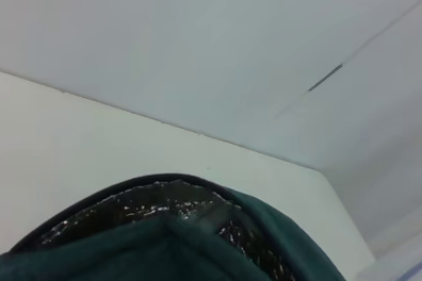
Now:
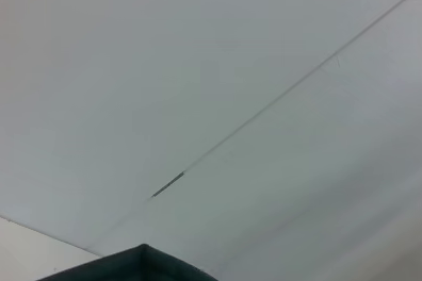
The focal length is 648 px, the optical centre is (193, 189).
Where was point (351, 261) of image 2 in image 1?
out of view
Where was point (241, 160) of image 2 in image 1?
[409, 46]
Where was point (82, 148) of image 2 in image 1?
[229, 49]
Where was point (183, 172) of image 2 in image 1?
[341, 65]
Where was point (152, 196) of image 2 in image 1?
[308, 91]
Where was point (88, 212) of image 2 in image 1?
[241, 110]
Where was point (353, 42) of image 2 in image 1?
out of view
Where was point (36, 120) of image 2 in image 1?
[180, 26]
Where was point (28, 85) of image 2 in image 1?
out of view
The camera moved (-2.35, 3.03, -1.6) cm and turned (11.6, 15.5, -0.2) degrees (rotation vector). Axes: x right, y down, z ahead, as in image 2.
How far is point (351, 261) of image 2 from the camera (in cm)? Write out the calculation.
Same point in image 1: out of view, so can't triangulate
Depth by eye: about 139.0 cm
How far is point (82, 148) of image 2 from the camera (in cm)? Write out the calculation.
Same point in image 1: (229, 49)
Lens distortion: small
Corrected for the turn = (229, 49) rotated by (-11.6, -15.5, 0.2) degrees = (52, 181)
Shift in y = 181 - 148 = 33 px
Pixels from centre = 181 - 189 = -8 px
Depth = (focal length * move down - pixels from centre * move ahead) / shift = (648 * 3.03 - (-8) * (-1.6)) / 33 = (1963.44 - 12.8) / 33 = 1950.64 / 33 = 59.1 cm
